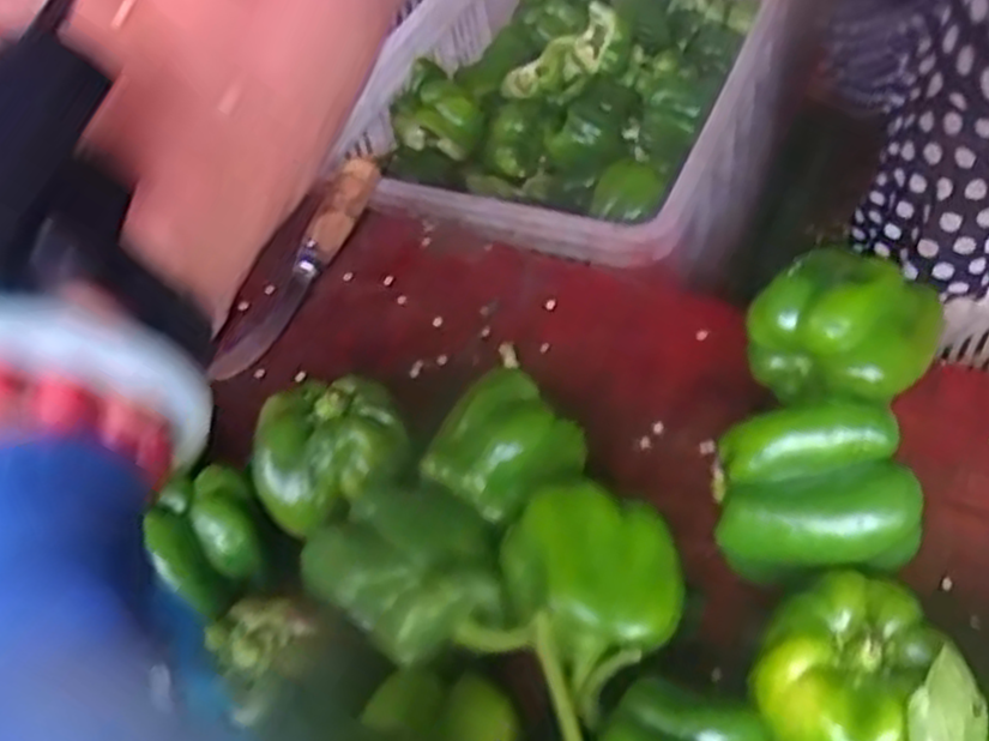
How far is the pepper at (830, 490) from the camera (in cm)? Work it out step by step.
Opposite edges: (712, 490), (922, 490)
True size ≈ 9.2 cm
Size in pixels = 922 − 712 = 210 px
Focal length ≈ 890 px
Distance = focal length × true size / size in pixels = 890 × 9.2 / 210 = 39.0 cm
